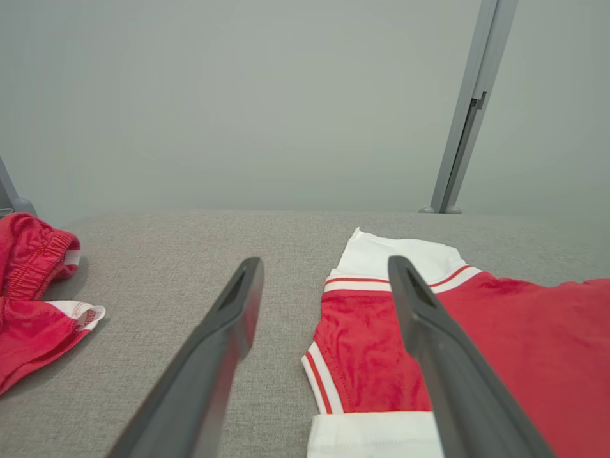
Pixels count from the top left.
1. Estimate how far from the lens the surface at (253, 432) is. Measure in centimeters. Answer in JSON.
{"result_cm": 18}
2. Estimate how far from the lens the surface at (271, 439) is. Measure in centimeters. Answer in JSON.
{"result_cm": 18}
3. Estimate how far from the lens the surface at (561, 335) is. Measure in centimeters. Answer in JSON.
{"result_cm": 23}
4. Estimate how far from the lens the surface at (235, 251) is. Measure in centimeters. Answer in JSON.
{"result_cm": 35}
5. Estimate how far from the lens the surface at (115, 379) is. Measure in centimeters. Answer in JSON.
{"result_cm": 22}
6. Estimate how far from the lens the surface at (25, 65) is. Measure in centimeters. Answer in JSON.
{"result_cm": 62}
